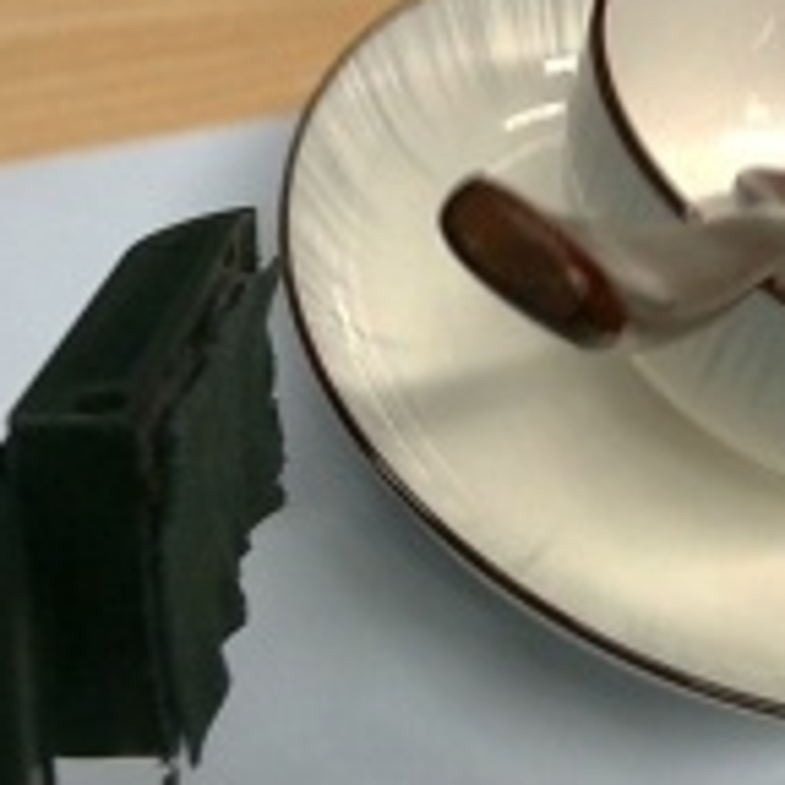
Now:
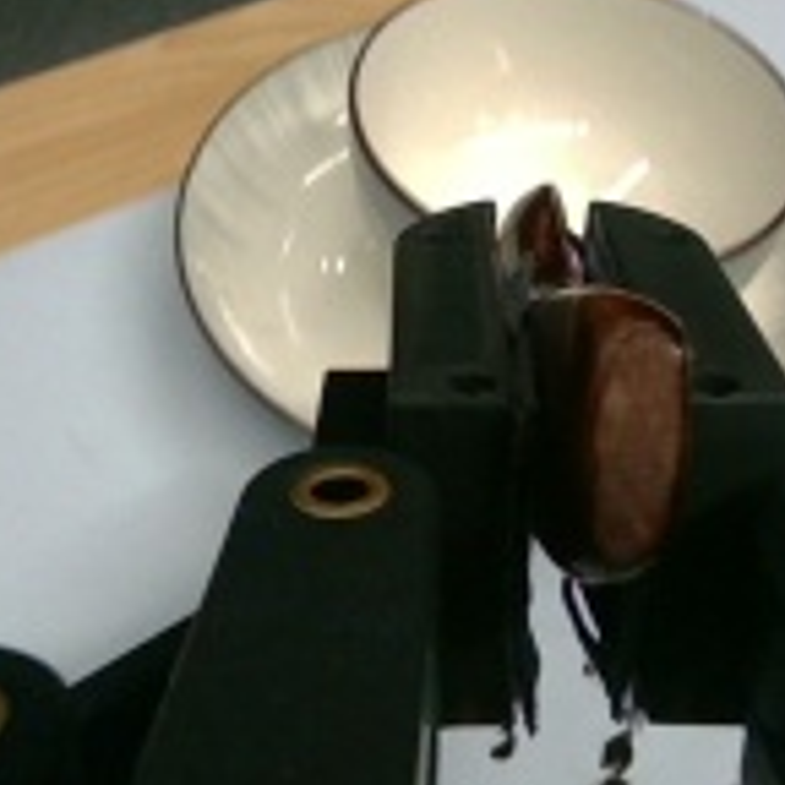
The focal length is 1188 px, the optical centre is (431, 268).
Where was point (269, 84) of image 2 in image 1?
[445, 1]
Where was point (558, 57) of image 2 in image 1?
out of view
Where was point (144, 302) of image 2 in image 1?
hidden
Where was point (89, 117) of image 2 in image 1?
[193, 7]
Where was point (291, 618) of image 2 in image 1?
on the gripper
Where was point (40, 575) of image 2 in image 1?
out of view
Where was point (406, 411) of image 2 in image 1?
on the gripper
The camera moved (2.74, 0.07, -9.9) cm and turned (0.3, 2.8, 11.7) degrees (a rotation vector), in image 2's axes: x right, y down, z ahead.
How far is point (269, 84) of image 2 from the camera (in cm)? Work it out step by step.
Match in image 1: (445, 1)
Lens distortion: small
Corrected for the turn = (445, 1) rotated by (-0.3, -2.8, -11.7) degrees = (333, 16)
Disparity in y = 16 - 84 = -68 px
Pixels from centre = 16 - 268 = -252 px
Depth = (focal length * move down - pixels from centre * move ahead) / disparity = (1188 * 0.07 - (-252) * (-9.9)) / (-68) = (83.16 - 2494.8) / (-68) = -2411.64 / (-68) = 35.5 cm
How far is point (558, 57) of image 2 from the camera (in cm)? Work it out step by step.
Match in image 1: out of view, so can't triangulate
Depth by eye: about 33.0 cm
